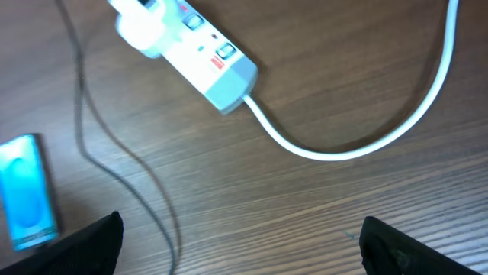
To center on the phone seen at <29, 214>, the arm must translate left.
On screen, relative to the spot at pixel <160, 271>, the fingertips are higher.
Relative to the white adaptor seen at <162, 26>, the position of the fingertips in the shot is lower.
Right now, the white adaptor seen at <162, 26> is 24.0cm from the gripper tips.
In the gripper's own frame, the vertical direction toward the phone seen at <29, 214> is down.
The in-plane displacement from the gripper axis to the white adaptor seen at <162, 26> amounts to 8.6cm to the left and 6.9cm up.
